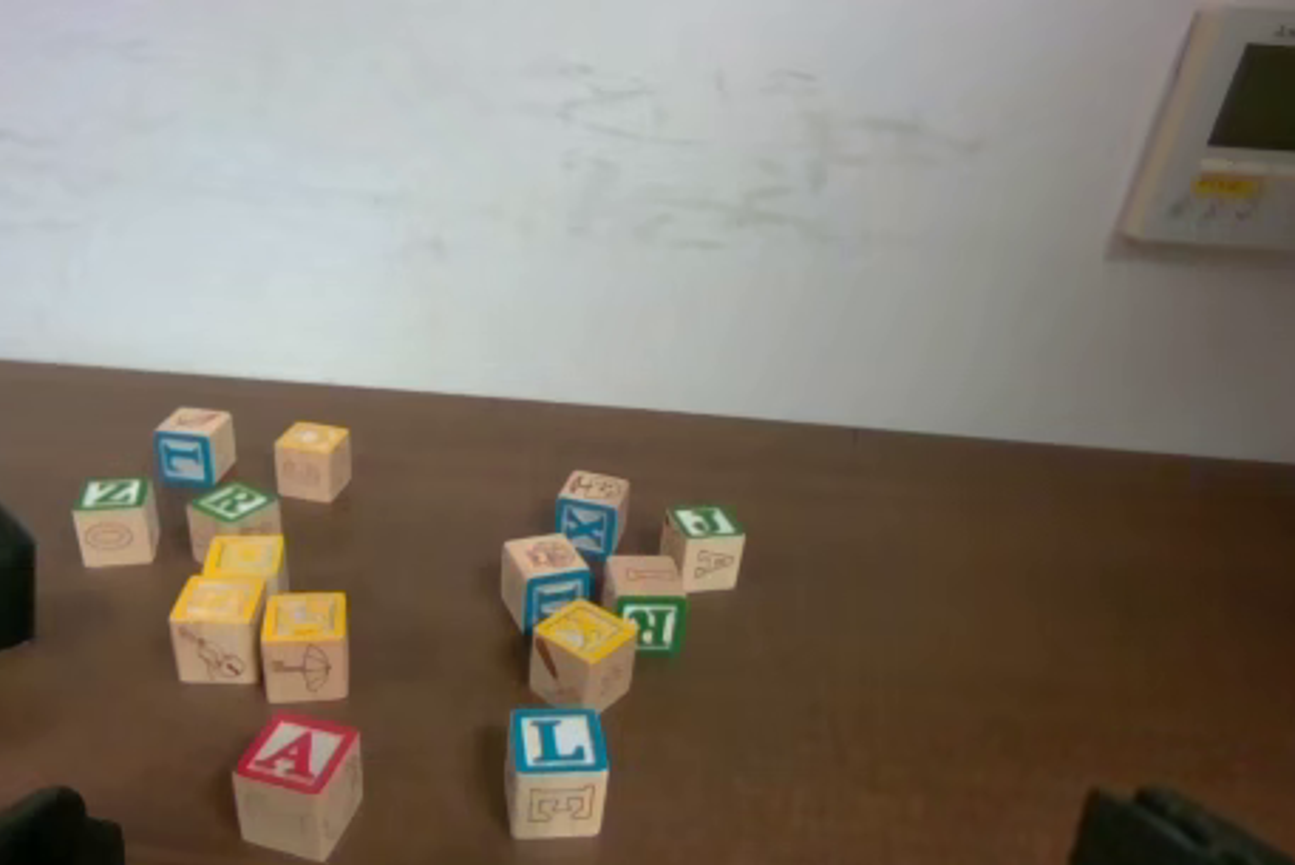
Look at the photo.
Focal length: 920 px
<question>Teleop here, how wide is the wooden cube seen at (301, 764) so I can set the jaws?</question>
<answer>0.040 metres</answer>
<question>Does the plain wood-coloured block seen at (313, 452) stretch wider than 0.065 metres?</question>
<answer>no</answer>
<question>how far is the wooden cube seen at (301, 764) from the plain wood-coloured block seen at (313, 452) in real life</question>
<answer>0.227 metres</answer>
